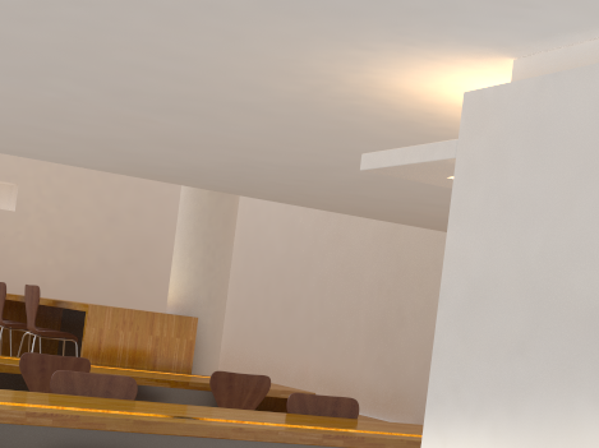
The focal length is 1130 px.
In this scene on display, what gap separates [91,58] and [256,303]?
32.2 feet

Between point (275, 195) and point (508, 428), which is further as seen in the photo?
point (275, 195)

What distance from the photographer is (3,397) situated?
4.19 metres

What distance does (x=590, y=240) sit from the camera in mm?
774

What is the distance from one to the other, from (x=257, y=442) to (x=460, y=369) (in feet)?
11.3

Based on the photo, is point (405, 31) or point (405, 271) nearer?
point (405, 31)

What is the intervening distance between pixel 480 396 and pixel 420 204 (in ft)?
3.68

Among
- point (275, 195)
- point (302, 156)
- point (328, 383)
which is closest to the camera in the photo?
point (302, 156)

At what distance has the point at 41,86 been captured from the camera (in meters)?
1.29

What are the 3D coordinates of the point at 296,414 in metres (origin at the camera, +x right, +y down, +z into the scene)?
(-0.01, 0.89, 5.25)

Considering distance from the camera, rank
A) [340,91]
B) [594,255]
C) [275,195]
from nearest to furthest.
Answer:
[594,255] < [340,91] < [275,195]

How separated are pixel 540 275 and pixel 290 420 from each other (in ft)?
13.2

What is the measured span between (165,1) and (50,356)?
5304 mm

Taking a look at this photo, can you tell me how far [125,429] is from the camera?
3976 mm

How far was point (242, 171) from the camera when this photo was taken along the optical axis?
1.81m

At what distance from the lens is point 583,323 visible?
77cm

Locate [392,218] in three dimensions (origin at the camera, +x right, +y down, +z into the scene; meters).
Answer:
(0.18, -0.01, 2.24)

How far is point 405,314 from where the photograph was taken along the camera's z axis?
8.55 metres

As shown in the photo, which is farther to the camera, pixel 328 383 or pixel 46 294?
pixel 46 294

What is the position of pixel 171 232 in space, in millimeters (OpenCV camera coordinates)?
(-1280, 93, 11342)

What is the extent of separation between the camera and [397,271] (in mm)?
8741

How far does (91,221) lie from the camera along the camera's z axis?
1096cm

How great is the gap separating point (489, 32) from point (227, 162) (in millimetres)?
907
